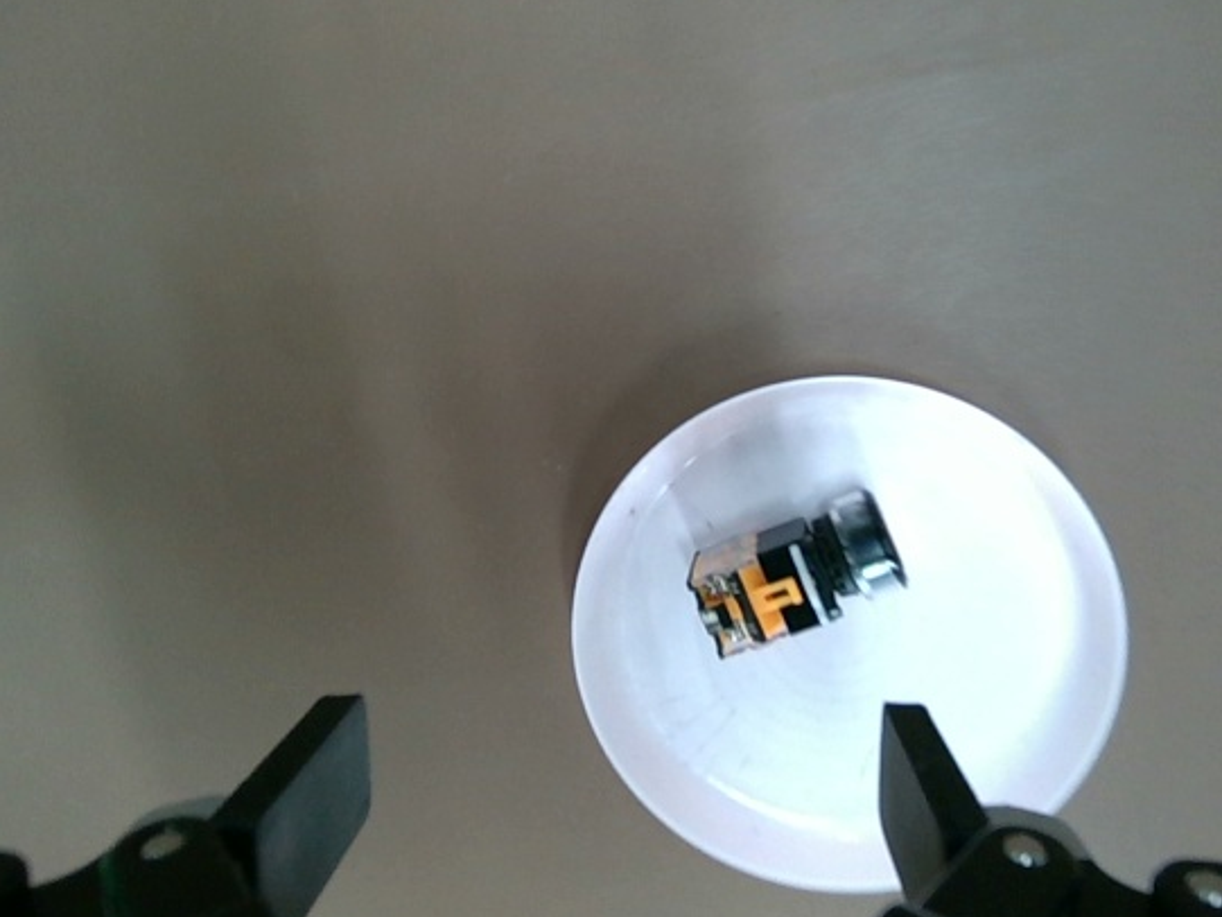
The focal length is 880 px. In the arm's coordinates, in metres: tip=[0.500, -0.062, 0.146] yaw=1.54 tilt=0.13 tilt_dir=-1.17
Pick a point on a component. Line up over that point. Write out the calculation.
Component: at (771, 583)
Where the gripper would land: (702, 507)
Offset right in the picture ≈ 0.025 m
Offset up in the picture ≈ -0.016 m
Picture right, in the arm's axes = (cos(yaw), sin(yaw)) = (cos(1.54), sin(1.54)) = (0.031, 1.000)
Picture up, in the arm's axes = (-sin(yaw), cos(yaw)) = (-1.000, 0.031)
Move = offset right × picture right + offset up × picture up = 0.025 × (0.031, 1.000) + (-0.016) × (-1.000, 0.031) = (0.017, 0.025) m
New position = tip + move = (0.500, -0.062) + (0.017, 0.025) = (0.517, -0.037) m
Length of the move = √(0.017² + 0.025²) = 0.030 m
Lined up already (within 0.02 m)? 0.030 ≥ 0.02, so no
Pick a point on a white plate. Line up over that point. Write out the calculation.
White plate: at (753, 750)
Where the gripper would land: (702, 507)
Offset right in the picture ≈ 0.018 m
Offset up in the picture ≈ -0.092 m
Picture right, in the arm's axes = (cos(yaw), sin(yaw)) = (cos(1.54), sin(1.54)) = (0.031, 1.000)
Picture up, in the arm's axes = (-sin(yaw), cos(yaw)) = (-1.000, 0.031)
Move = offset right × picture right + offset up × picture up = 0.018 × (0.031, 1.000) + (-0.092) × (-1.000, 0.031) = (0.093, 0.015) m
New position = tip + move = (0.500, -0.062) + (0.093, 0.015) = (0.593, -0.047) m
Length of the move = √(0.093² + 0.015²) = 0.094 m
Lined up already (within 0.02 m)? 0.094 ≥ 0.02, so no
